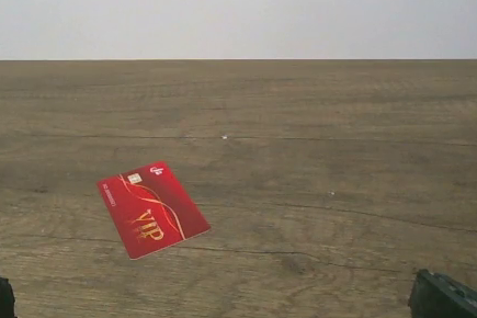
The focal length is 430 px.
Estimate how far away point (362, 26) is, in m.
0.462
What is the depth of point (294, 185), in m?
0.303
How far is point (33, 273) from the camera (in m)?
0.249
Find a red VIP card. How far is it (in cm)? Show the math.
Position in the image: (154, 212)
Opposite edges: (115, 223), (184, 191)
Apparent span = √((184 − 115)² + (223 − 191)²) = 76 px
Real span ≈ 5.2 cm
Distance = focal length × real span / apparent span = 430 × 5.2 / 76 = 29.4 cm
